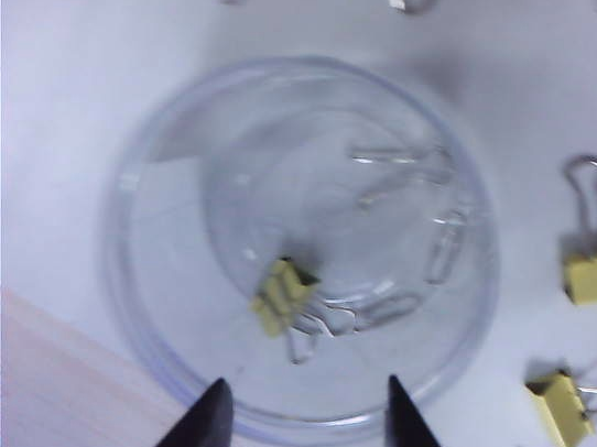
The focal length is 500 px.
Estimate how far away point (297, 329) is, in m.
0.195
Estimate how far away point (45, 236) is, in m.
0.198
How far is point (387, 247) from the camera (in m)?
0.187
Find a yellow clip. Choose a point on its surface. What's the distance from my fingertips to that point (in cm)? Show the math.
Where the fingertips would meet: pixel (311, 383), depth ≈ 9.6 cm
Yellow clip: pixel (554, 391), depth ≈ 18.2 cm
Forward = object depth - fingertip depth = 18.2 - 9.6 = 8.6 cm
Right of the fingertips ≈ 8.0 cm
Down from the fingertips ≈ 3.6 cm
Straight-line distance = sqrt(forward^2 + right^2 + down^2) = sqrt(8.6^2 + 8.0^2 + 3.6^2) = 12.3 cm
